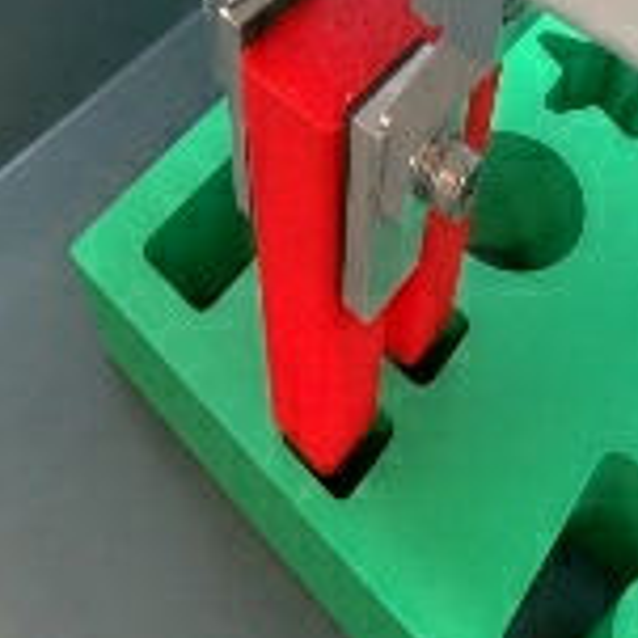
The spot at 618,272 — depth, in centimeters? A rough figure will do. 23 centimetres
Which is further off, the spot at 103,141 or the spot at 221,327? the spot at 103,141
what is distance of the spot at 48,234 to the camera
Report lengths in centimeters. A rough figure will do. 31 centimetres
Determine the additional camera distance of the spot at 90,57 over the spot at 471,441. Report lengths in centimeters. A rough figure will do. 15 centimetres
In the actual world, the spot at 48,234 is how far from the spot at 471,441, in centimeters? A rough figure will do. 21 centimetres
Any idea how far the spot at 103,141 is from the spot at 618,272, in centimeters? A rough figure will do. 24 centimetres
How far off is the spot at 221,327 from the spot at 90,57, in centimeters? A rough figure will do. 19 centimetres
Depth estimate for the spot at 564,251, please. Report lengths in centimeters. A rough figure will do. 26 centimetres
